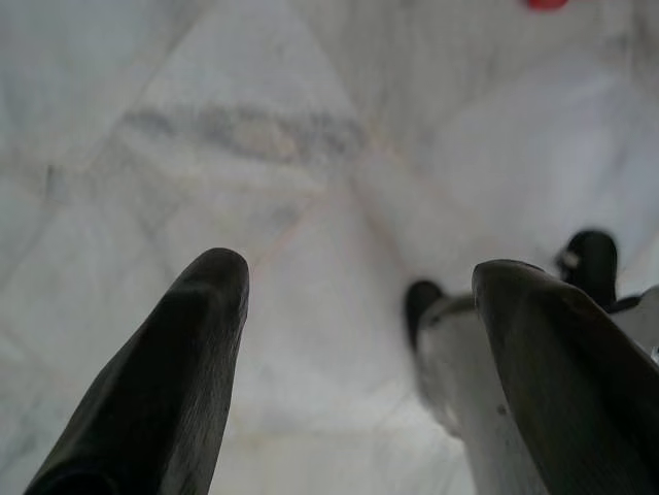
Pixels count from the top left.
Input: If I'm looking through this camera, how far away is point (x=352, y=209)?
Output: About 619 millimetres.
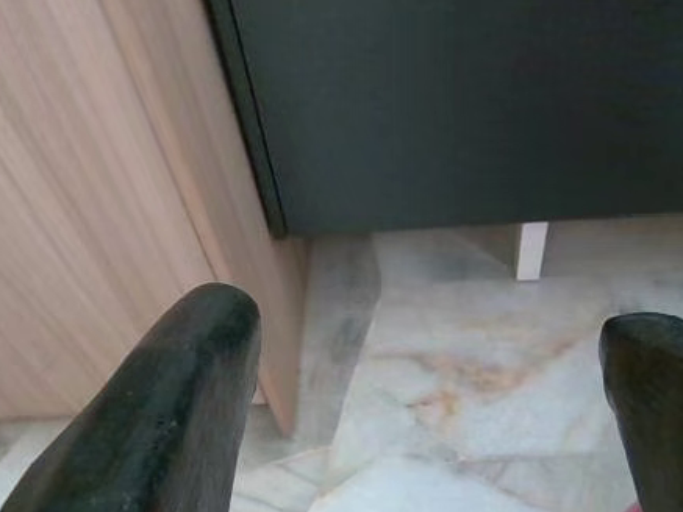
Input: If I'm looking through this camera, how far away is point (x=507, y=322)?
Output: About 955 millimetres.
